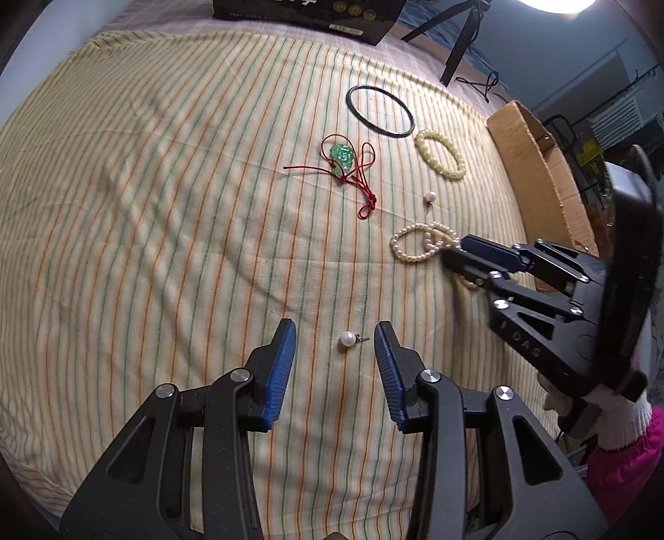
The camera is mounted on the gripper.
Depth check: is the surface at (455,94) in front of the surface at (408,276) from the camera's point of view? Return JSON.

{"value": false}

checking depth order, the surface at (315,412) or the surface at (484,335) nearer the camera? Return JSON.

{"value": "surface at (315,412)"}

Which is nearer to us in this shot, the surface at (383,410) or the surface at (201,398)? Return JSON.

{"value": "surface at (201,398)"}

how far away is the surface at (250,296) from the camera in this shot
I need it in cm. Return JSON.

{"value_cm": 12.7}

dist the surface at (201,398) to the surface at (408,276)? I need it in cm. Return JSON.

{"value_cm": 13.9}

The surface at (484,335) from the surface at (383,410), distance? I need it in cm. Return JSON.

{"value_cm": 10.6}

